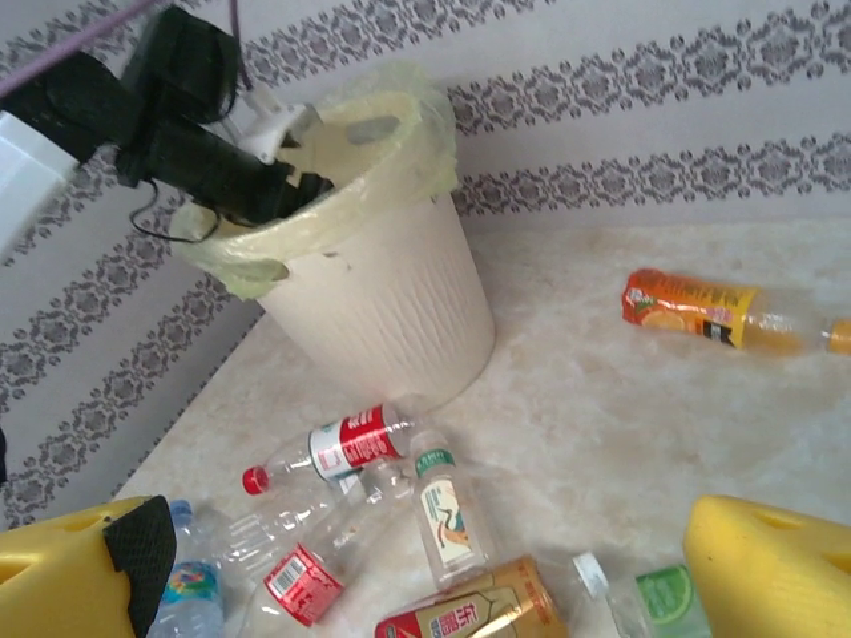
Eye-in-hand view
- In the wrist camera image, does the gripper need to move up or down to point straight at the green-labelled bottle at (658, 590)? Tell me briefly.
- Go down.
- From fingertips to the red-and-gold tea bottle at (466, 616), what's the distance (inches)? Tell me briefly.
- The gap is 13.5 in.
- Is the green-labelled bottle at (658, 590) on the gripper's right or left side? Tell me briefly.
- Right, no doubt.
- How far ahead, along the approach direction, is the green-labelled bottle at (658, 590) from the gripper fingers (inches)? Tell me briefly.
- It's 6.7 in.
